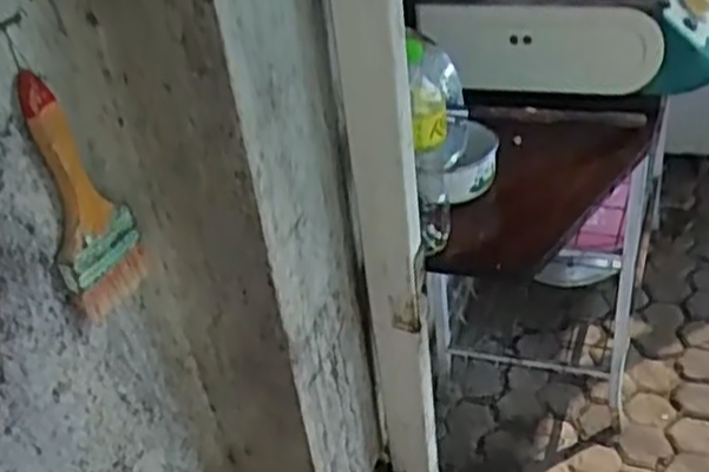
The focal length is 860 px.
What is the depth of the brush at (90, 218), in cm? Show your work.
Edge pixels: (32, 71), (91, 321)
Actual size parallel to the image plane ≈ 19.9 cm
Apparent size = √((91 − 32)² + (321 − 71)²) = 257 px
Distance = focal length × actual size ÷ apparent size = 860 × 19.9 ÷ 257 = 66.6 cm
